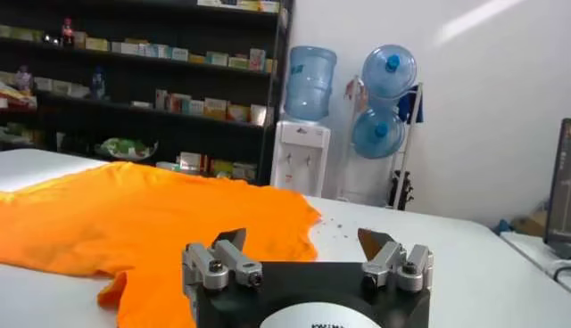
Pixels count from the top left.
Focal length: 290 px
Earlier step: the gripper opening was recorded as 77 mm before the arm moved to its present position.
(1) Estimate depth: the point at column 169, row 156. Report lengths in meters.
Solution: 2.10 m.
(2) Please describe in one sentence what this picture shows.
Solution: A robot gripper faces a white table with an orange garment spread on it, while dark shelves of boxes, a water dispenser and a rack of large water bottles stand in the background.
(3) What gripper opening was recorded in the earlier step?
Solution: 77 mm
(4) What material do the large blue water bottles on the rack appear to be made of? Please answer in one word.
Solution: Plastic
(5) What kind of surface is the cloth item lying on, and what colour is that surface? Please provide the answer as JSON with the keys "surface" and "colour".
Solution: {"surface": "table", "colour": "white"}
